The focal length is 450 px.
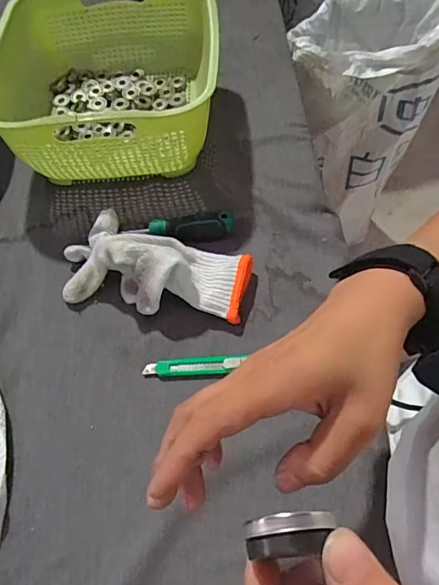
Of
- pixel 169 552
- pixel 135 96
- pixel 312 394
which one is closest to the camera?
pixel 312 394

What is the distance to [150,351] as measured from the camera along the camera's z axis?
423 mm

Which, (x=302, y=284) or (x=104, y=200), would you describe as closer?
(x=302, y=284)

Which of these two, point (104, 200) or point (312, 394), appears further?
point (104, 200)

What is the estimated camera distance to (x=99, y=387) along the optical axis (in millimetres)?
407

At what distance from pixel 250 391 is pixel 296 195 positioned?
1.116 feet

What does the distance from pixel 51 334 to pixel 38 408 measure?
0.07m

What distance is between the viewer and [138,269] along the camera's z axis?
41.0 centimetres

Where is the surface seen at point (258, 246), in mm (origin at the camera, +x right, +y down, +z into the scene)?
(40, -48, 479)

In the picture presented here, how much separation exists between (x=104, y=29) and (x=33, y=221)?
273 mm

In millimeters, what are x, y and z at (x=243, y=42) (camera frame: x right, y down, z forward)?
(32, -340, 635)

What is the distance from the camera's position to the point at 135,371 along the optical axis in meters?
0.41

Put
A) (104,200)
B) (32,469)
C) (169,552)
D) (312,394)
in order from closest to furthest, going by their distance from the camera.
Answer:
(312,394)
(169,552)
(32,469)
(104,200)

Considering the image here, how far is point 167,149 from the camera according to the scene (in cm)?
46.4

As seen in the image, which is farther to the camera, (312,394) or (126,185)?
(126,185)

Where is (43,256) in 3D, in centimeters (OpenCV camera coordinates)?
(-18.8, -3.8, 47.4)

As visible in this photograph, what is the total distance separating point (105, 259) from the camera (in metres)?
0.42

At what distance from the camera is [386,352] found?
0.23 m

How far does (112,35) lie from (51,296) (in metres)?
0.35

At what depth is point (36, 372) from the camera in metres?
0.41

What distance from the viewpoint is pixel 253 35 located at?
2.101 feet

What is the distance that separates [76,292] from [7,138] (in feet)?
0.54
